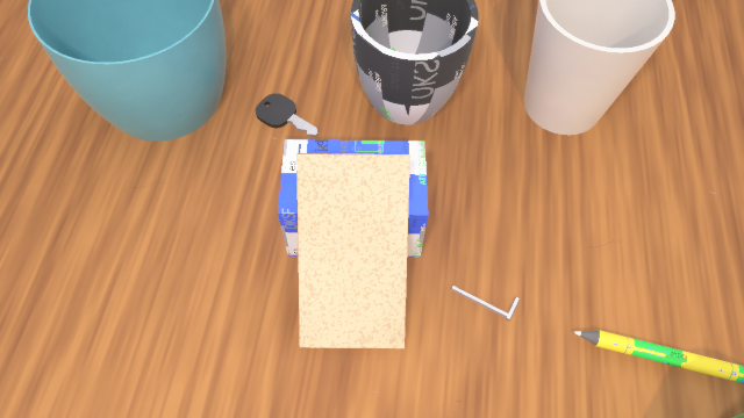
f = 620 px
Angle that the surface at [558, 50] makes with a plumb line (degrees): 7
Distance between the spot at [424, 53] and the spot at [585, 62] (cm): 8.7
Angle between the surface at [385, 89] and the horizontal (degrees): 83
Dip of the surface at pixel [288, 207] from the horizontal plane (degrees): 1
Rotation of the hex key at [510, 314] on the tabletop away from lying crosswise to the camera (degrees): 29
